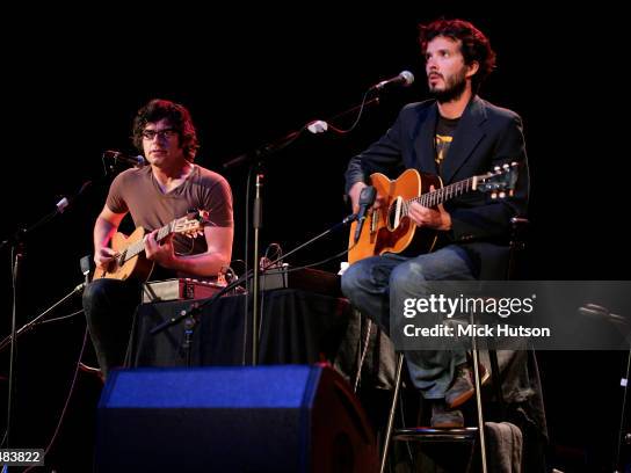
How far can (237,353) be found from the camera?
3763 millimetres

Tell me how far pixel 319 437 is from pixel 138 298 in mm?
2669

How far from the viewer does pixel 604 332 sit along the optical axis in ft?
15.3

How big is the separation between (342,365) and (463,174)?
1.09 metres

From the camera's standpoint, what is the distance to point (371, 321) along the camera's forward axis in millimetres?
3796

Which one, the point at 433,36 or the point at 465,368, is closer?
the point at 465,368

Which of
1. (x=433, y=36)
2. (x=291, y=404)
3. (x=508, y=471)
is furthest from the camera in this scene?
(x=433, y=36)

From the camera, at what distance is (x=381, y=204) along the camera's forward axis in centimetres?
374

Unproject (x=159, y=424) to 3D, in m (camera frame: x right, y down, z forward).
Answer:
(-0.47, 0.56, 2.35)

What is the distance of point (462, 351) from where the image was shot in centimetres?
320

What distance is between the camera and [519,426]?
3.60 meters

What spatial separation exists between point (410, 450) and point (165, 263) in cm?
180

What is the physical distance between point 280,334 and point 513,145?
1.37 metres

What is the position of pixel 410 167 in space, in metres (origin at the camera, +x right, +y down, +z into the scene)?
(0.46, -0.33, 3.76)

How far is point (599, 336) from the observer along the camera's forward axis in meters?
4.69

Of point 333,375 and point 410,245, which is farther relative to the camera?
point 410,245

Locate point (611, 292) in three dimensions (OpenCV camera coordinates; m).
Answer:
(1.77, 0.34, 4.64)

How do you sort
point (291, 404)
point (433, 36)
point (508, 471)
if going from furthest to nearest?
point (433, 36), point (508, 471), point (291, 404)

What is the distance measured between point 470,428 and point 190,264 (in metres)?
2.04

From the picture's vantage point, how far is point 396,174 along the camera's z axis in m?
4.51

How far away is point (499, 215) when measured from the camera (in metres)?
3.32

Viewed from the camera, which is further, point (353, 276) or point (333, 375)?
point (353, 276)

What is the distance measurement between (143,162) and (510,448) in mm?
2578
